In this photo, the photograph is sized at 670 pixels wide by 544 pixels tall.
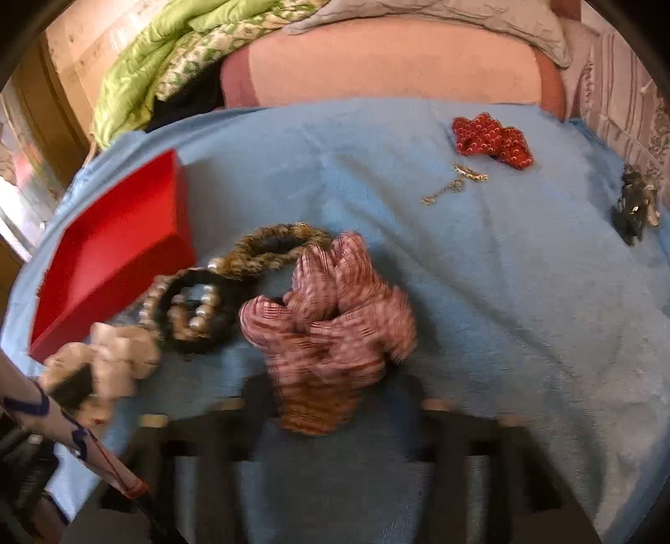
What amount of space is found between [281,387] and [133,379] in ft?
0.333

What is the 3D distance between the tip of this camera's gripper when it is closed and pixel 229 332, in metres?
0.061

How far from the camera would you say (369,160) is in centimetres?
22.6

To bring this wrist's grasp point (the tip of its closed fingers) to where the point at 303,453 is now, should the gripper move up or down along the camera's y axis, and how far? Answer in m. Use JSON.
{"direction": "down", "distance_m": 0.039}

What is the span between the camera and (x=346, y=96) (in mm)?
407

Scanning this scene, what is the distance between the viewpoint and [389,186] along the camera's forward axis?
0.654 ft

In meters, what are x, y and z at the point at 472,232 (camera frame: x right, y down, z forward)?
(0.102, -0.040, 0.160)

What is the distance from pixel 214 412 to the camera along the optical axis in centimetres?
7.1

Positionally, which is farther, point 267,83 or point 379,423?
point 267,83

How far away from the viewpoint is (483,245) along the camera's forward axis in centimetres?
15.2

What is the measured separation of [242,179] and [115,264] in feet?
0.550

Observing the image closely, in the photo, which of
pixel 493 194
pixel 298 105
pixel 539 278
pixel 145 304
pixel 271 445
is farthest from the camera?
pixel 298 105

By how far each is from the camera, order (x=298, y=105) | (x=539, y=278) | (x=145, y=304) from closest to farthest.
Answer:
(x=539, y=278), (x=145, y=304), (x=298, y=105)

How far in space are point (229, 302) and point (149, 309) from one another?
0.068 m

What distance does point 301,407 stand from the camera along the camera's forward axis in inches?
3.91

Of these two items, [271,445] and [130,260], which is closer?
[271,445]

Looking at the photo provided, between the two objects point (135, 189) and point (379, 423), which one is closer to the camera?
point (379, 423)

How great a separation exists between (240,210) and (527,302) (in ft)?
0.764

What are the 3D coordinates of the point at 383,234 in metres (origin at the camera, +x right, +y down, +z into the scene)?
(0.035, -0.036, 0.165)

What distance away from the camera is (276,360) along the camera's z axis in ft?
0.333

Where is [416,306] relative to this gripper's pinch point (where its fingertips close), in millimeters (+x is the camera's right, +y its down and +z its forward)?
(45, -27, 4)

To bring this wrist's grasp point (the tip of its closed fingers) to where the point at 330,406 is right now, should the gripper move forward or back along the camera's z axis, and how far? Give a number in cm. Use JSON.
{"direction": "back", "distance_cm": 2.8}

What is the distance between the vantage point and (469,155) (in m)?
0.214

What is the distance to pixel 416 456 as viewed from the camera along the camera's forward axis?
64 mm

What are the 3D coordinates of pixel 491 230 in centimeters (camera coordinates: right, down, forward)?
(11.9, -4.3, 15.9)

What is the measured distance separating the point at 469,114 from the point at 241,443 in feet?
1.508

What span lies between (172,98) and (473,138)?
0.679 meters
